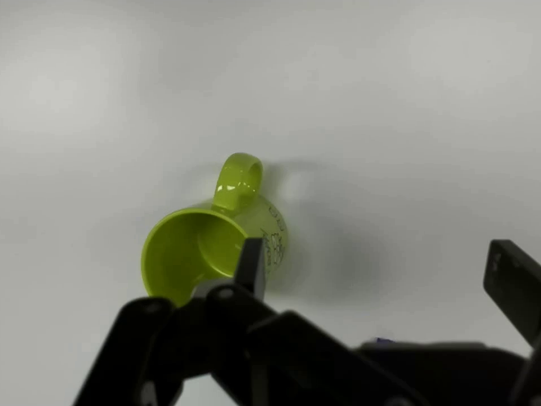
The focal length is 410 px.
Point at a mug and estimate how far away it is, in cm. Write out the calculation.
Pixel: (194, 241)
Endpoints: (141, 258), (273, 206)
Size in pixels = √((273 - 141)² + (258 - 206)²) = 142 px
True size ≈ 11.2 cm
Depth = focal length × true size / size in pixels = 410 × 11.2 / 142 = 32.3 cm
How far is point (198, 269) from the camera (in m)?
0.344
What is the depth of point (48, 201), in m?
0.396
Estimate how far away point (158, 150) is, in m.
0.369
